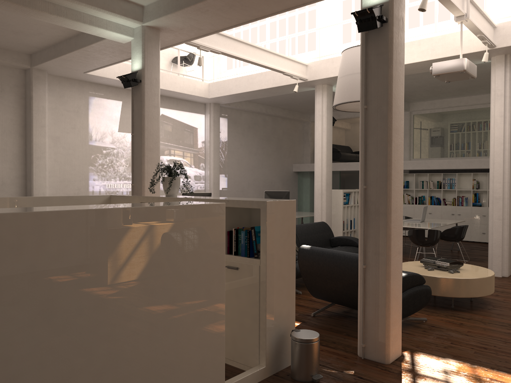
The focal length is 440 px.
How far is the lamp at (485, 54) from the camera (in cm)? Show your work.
Edges: (487, 45), (482, 62)
True span ≈ 36.3 cm
Span in pixels = √((487 - 482)² + (62 - 45)²) = 18 px
Depth = focal length · true span / span in pixels = 440 · 36.3 / 18 = 887.3 cm
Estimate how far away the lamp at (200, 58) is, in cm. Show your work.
Edges: (200, 49), (200, 66)
True span ≈ 38.0 cm
Span in pixels = 66 - 49 = 17 px
Depth = focal length · true span / span in pixels = 440 · 38.0 / 17 = 983.5 cm
